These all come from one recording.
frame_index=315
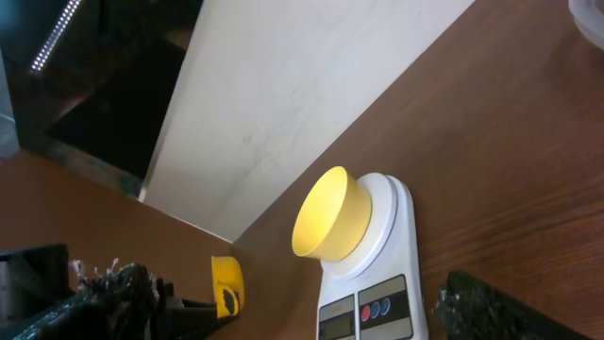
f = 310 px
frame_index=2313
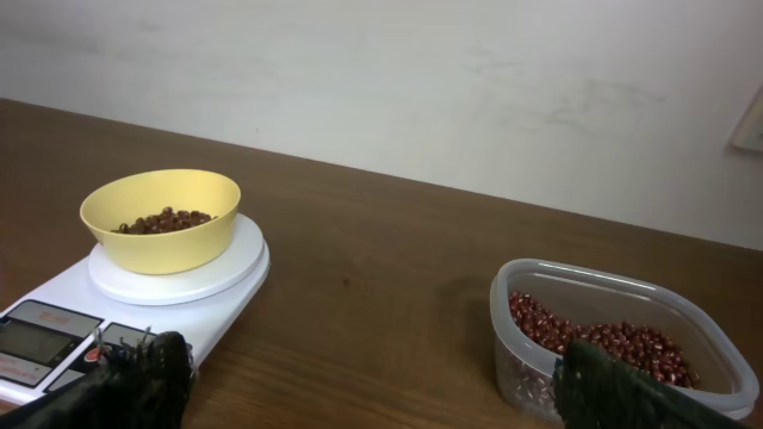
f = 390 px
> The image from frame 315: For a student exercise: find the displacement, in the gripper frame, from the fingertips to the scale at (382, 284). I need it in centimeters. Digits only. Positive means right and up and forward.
[8.1, -15.7, 15.6]
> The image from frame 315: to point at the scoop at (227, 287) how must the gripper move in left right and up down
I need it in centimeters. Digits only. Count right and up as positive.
[-7.5, -17.1]
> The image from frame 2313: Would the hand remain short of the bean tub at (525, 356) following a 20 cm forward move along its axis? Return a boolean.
False
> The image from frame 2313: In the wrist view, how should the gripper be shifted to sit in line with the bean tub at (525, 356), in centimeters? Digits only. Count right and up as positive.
[9.0, -10.9]
